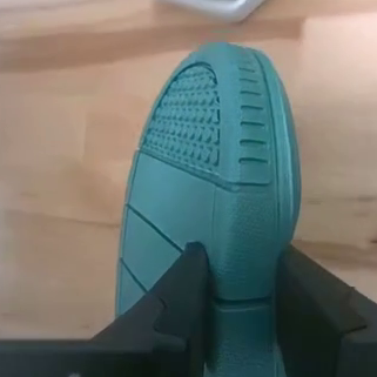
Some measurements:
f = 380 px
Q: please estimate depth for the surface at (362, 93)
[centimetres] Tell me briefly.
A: Looking through the camera, the surface at (362, 93) is about 21.8 cm away.
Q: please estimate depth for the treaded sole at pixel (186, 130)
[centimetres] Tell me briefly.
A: Looking through the camera, the treaded sole at pixel (186, 130) is about 13.2 cm away.
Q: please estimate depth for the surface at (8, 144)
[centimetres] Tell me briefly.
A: Looking through the camera, the surface at (8, 144) is about 32.0 cm away.
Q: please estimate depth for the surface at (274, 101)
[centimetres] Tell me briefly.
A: Looking through the camera, the surface at (274, 101) is about 10.6 cm away.
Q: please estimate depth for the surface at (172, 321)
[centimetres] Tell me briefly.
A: Looking through the camera, the surface at (172, 321) is about 6.3 cm away.
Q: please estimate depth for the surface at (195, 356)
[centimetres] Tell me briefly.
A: Looking through the camera, the surface at (195, 356) is about 7.0 cm away.
